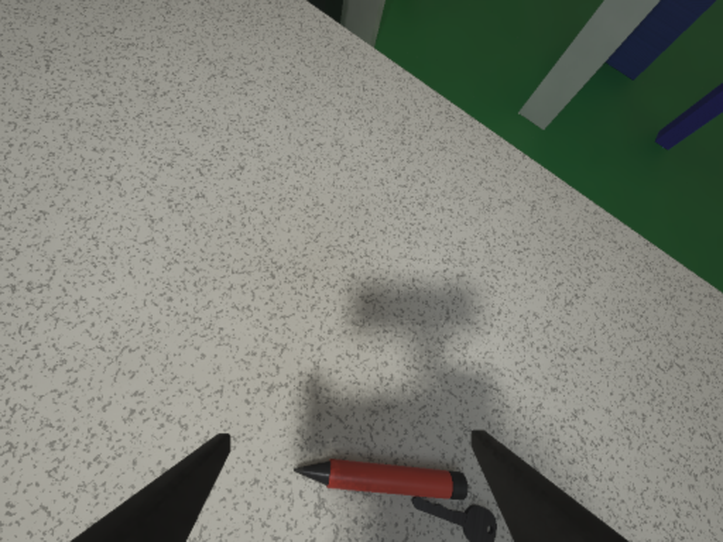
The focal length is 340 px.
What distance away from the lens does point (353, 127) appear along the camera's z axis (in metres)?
0.303

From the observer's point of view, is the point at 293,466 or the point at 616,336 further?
the point at 616,336

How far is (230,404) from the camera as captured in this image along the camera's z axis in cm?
19.7

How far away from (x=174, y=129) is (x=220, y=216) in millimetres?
88

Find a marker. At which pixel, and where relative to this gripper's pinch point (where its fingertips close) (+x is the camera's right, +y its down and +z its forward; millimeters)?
(387,479), offset (17, 67, 90)

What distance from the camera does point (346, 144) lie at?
0.293 meters

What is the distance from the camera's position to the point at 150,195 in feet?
0.780

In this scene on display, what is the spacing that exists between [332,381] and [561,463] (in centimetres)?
16.2

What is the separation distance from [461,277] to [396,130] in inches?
5.96

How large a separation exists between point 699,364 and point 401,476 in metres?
0.275

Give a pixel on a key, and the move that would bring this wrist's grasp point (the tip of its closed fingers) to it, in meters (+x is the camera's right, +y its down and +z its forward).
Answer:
[466,520], offset (0.064, 0.096, 0.099)

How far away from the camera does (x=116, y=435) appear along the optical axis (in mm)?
180

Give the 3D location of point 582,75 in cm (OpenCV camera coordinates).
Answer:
(89.5, -79.2, 135.8)

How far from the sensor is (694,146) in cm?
180.8

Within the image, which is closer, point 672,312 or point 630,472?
point 630,472

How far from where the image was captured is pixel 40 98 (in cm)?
25.0

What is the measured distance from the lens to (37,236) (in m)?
0.212

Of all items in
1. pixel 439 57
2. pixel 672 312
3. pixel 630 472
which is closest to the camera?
pixel 630 472

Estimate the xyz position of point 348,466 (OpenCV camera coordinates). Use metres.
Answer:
(-0.007, 0.108, 0.186)
